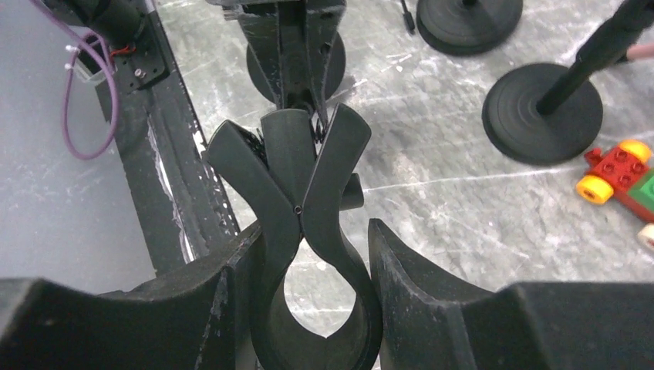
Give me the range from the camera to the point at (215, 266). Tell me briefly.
It's 3.5in away.
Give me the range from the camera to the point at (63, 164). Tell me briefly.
It's 18.6in away.
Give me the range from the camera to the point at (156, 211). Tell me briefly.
It's 16.6in away.
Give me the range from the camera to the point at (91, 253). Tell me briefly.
It's 17.0in away.
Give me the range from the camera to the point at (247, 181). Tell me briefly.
It's 4.8in away.
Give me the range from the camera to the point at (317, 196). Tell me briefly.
It's 4.8in away.
